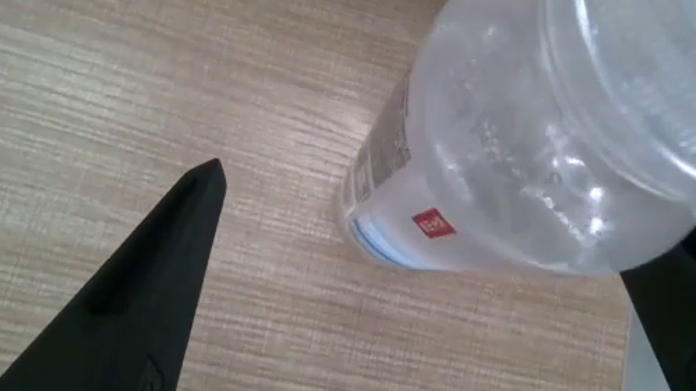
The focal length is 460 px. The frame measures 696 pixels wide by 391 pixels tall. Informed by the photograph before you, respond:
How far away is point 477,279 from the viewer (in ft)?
0.740

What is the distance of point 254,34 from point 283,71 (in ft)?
0.082

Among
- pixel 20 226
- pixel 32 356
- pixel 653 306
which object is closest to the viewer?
pixel 32 356

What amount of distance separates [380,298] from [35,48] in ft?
0.671

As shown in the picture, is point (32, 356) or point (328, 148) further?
point (328, 148)

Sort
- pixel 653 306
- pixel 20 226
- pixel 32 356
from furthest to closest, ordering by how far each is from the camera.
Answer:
pixel 20 226 → pixel 653 306 → pixel 32 356

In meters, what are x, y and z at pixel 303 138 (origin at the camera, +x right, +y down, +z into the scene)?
(-0.022, -0.028, 0.229)

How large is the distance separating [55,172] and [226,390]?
12.7 cm

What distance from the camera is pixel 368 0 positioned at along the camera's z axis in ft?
0.803

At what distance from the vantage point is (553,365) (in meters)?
0.224

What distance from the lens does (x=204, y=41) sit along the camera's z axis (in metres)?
0.232

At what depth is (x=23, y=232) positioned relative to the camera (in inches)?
8.20

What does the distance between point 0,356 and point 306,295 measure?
132 millimetres

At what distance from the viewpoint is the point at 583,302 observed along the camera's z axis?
231 mm

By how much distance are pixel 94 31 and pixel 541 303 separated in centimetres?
26.1

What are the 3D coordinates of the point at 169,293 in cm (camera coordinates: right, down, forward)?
(-3.3, 1.8, 8.6)

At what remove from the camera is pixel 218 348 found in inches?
8.19

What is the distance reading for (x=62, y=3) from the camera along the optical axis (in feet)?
0.746

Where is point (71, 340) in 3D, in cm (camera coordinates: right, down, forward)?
(-4.2, 2.2, 7.0)

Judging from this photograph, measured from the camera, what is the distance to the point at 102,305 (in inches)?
3.02

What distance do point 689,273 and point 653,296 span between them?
1.2 cm

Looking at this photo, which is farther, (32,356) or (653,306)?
(653,306)

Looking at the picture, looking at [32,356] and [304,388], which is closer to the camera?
[32,356]
